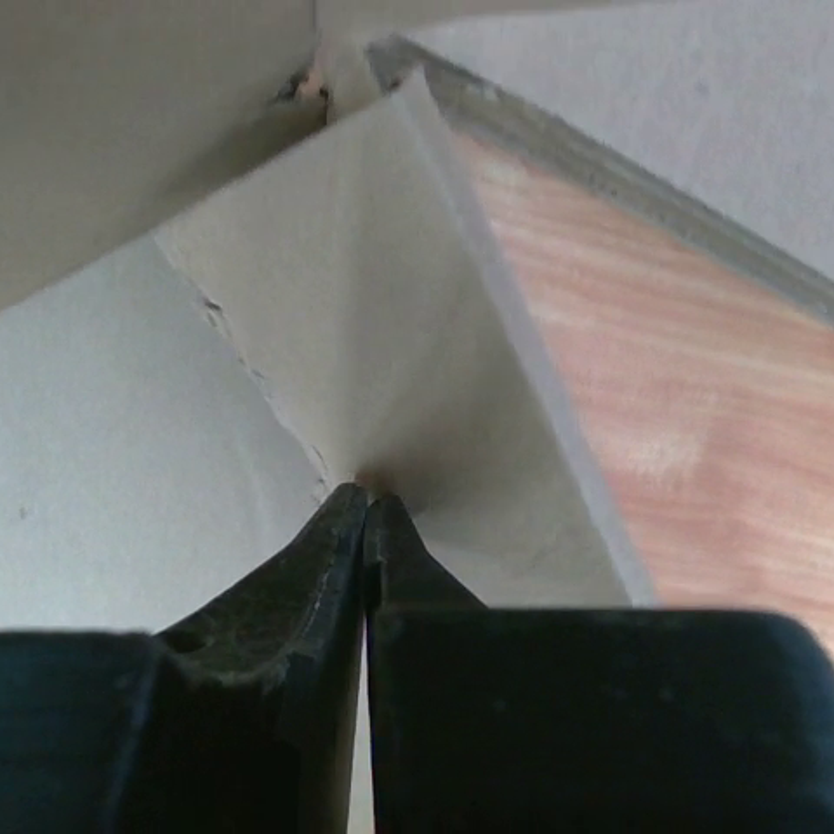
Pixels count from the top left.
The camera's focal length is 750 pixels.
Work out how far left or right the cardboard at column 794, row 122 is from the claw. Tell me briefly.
For the cardboard at column 794, row 122: 8.2 cm right.
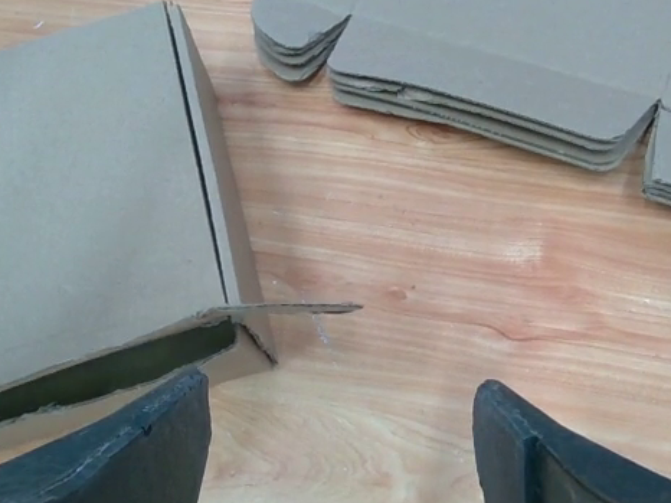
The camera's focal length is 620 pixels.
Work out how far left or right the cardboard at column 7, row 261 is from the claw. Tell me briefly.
For the cardboard at column 7, row 261: 15.0 cm left.
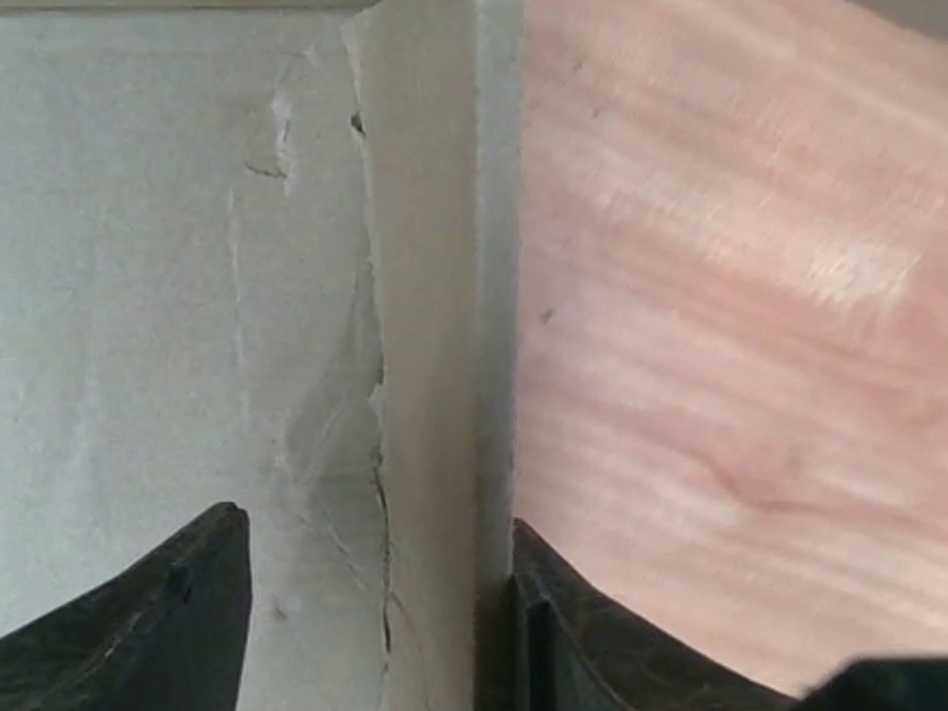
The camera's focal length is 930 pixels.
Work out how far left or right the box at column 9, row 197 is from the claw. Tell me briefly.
For the box at column 9, row 197: 5.8 cm left.
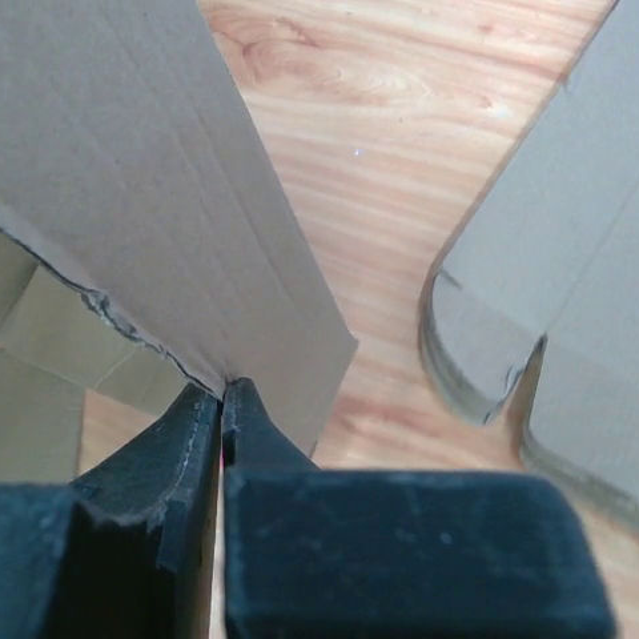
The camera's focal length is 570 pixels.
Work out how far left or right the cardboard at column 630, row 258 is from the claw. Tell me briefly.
For the cardboard at column 630, row 258: 19.5 cm right.
